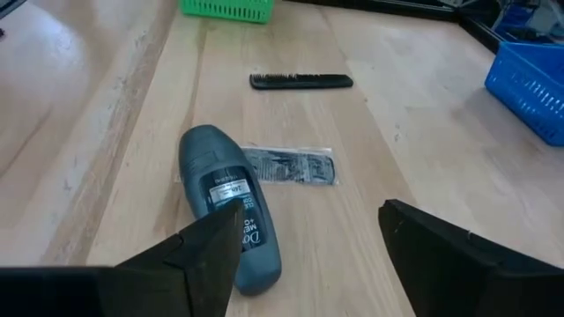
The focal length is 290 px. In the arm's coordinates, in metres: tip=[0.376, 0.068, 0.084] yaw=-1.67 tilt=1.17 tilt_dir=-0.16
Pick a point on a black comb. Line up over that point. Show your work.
Black comb: at (263, 82)
Where the gripper would land: (284, 298)
Offset right in the image ≈ -0.025 m
Offset up in the image ≈ 0.225 m
Image right, in the arm's axes = (cos(yaw), sin(yaw)) = (cos(-1.67), sin(-1.67)) = (-0.099, -0.995)
Image up, in the arm's axes = (-sin(yaw), cos(yaw)) = (0.995, -0.099)
Move = offset right × image right + offset up × image up = -0.025 × (-0.099, -0.995) + 0.225 × (0.995, -0.099) = (0.226, 0.003) m
Goal = tip + move = (0.376, 0.068) + (0.226, 0.003) = (0.602, 0.071) m
Distance to move = √(0.226² + 0.003²) = 0.226 m
Lined up before the move (within 0.02 m)? 0.226 ≥ 0.02, so no
